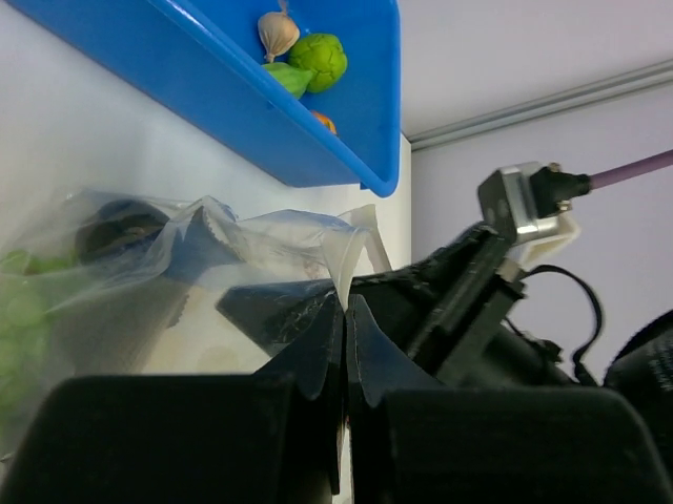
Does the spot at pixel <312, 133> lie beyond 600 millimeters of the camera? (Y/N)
N

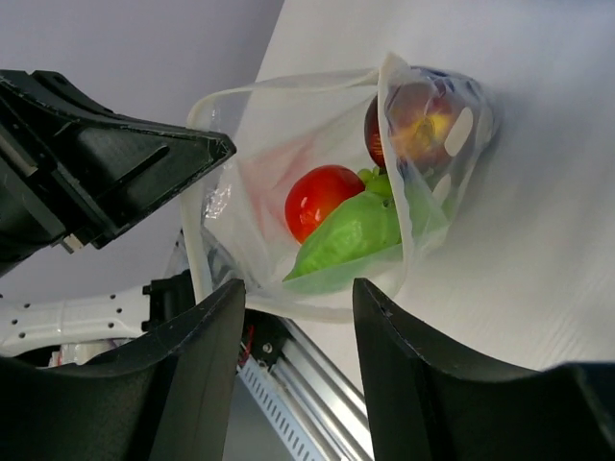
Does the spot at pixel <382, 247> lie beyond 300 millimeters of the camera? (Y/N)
N

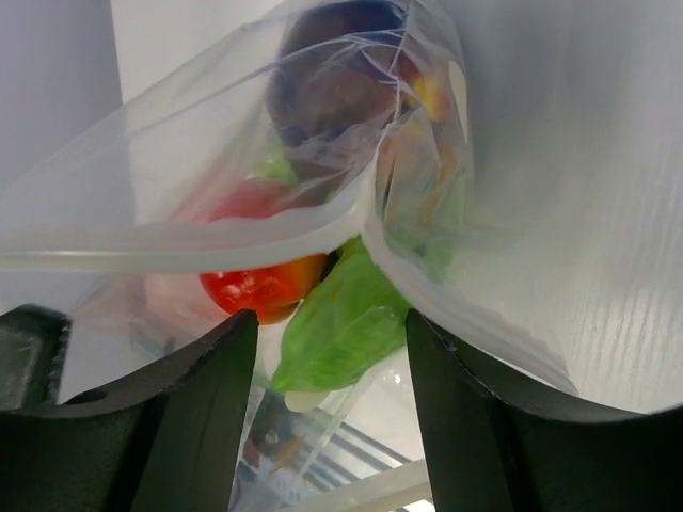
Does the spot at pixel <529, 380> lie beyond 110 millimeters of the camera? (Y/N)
N

